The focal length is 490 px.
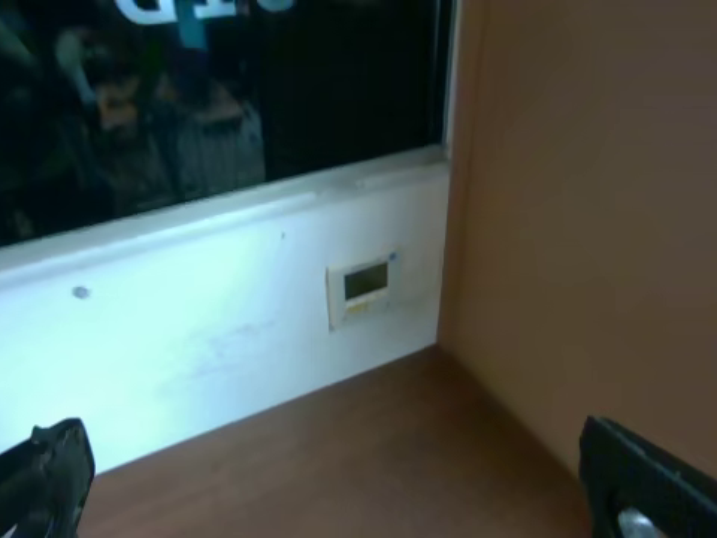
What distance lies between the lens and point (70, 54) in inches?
20.04

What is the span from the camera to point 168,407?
29.21 inches

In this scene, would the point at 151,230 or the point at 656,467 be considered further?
the point at 151,230

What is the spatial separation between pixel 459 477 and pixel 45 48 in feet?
2.55

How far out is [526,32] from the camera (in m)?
0.60

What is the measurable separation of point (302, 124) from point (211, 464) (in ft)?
1.79

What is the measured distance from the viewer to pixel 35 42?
0.49 meters

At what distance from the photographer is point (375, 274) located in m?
0.80

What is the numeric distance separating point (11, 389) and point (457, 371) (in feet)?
2.36

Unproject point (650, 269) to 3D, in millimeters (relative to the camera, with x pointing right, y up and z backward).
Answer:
(317, -1, -548)

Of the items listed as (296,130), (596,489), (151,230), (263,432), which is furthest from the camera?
(263,432)

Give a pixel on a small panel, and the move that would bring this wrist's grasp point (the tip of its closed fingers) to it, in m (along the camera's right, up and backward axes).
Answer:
[368,281], offset (0.022, 0.014, -0.708)

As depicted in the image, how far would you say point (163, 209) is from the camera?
0.64 meters

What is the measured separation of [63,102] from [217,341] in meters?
0.38

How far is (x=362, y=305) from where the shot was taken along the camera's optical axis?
822mm

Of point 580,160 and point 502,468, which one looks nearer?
point 580,160

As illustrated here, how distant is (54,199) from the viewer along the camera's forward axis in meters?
0.57

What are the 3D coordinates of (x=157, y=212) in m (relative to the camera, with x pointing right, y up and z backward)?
(-0.272, 0.076, -0.636)
